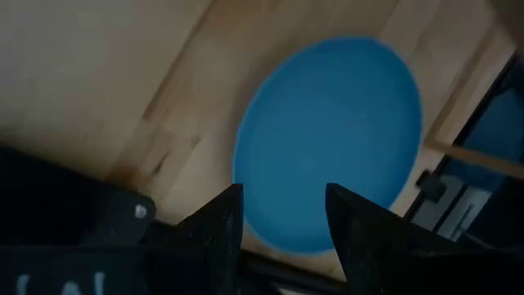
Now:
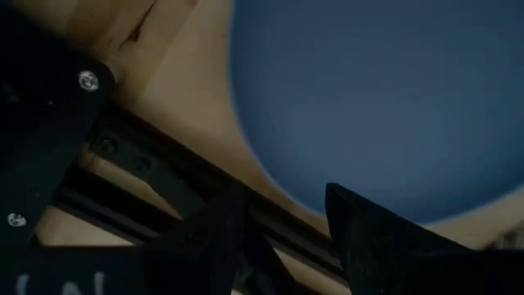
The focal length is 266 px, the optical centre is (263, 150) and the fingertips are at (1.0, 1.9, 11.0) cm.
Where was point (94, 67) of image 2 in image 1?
[143, 202]
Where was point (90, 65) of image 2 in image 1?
[141, 201]
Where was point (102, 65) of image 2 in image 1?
[146, 198]
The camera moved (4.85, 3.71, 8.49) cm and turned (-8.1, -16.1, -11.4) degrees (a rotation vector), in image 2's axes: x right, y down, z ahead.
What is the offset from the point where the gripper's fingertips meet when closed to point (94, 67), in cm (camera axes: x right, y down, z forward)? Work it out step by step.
Match in image 1: (143, 202)
Lens distortion: small
Without the rotation = (143, 202) rotated by (8.1, 16.1, 11.4) degrees = (222, 146)
Shift in x = 222 − 94 = 128 px
Pixels from centre = 222 − 263 = -41 px
Depth = (focal length × move right − pixels from centre × move ahead) ÷ shift = (266 × 4.85 − (-41) × 8.49) ÷ 128 = (1290.1 − (-348.09)) ÷ 128 = 1638.19 ÷ 128 = 12.8 cm
Right of the camera = (x − centre x) × depth ÷ focal length = (94 − 263) × 12.8 ÷ 266 = -8.1 cm
Down from the camera = (y − centre y) × depth ÷ focal length = (67 − 150) × 12.8 ÷ 266 = -4.0 cm
From the fingertips = (right, down, depth) − fingertips = (-8.1, -4.0, 12.8) − (1.0, 1.9, 11.0) = (-9.1, -5.9, 1.8) cm
Would the fingertips close on that exact spot? no
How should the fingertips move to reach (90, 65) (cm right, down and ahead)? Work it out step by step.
Match in image 1: (141, 201)
Lens distortion: small
Without the rotation = (141, 201) rotated by (8.1, 16.1, 11.4) degrees = (220, 145)
Shift in x = 220 − 90 = 130 px
Pixels from centre = 220 − 263 = -43 px
Depth = (focal length × move right − pixels from centre × move ahead) ÷ shift = (266 × 4.85 − (-43) × 8.49) ÷ 130 = (1290.1 − (-365.07)) ÷ 130 = 1655.17 ÷ 130 = 12.7 cm
Right of the camera = (x − centre x) × depth ÷ focal length = (90 − 263) × 12.7 ÷ 266 = -8.3 cm
Down from the camera = (y − centre y) × depth ÷ focal length = (65 − 150) × 12.7 ÷ 266 = -4.1 cm
From the fingertips = (right, down, depth) − fingertips = (-8.3, -4.1, 12.7) − (1.0, 1.9, 11.0) = (-9.3, -6.0, 1.7) cm
Would the fingertips close on that exact spot? no
